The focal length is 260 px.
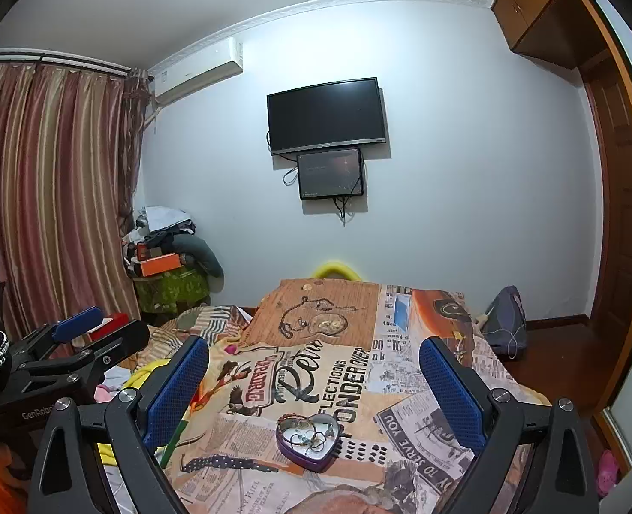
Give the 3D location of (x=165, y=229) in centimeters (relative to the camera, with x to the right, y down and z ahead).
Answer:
(-106.3, -20.4, 165.2)

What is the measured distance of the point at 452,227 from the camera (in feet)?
4.867

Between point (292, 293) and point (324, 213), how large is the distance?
0.821 metres

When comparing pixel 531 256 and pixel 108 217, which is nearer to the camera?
pixel 531 256

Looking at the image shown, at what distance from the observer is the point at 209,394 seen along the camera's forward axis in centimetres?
54.6

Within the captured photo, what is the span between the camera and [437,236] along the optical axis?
1520 millimetres

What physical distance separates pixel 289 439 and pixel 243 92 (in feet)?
6.670

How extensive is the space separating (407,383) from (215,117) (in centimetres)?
206.3

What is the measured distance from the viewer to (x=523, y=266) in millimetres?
1385

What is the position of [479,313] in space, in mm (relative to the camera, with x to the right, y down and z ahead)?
(1116, 376, 1532)

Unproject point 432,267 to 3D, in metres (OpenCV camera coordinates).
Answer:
(0.741, 0.059, 1.566)

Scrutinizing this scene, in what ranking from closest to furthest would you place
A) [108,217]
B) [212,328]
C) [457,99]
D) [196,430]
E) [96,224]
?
[196,430] < [212,328] < [457,99] < [96,224] < [108,217]

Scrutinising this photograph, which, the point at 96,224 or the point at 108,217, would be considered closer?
the point at 96,224

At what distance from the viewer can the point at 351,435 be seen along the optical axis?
36.9cm

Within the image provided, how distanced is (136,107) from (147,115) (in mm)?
152

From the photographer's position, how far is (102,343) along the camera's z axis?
0.108 m

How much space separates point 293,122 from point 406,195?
32.74 inches

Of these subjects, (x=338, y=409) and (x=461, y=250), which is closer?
(x=338, y=409)

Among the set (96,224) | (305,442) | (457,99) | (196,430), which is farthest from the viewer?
(96,224)

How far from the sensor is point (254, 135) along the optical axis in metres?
1.682

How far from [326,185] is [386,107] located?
0.646 meters

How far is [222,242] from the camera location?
191.1cm

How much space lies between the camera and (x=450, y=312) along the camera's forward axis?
80.6 centimetres
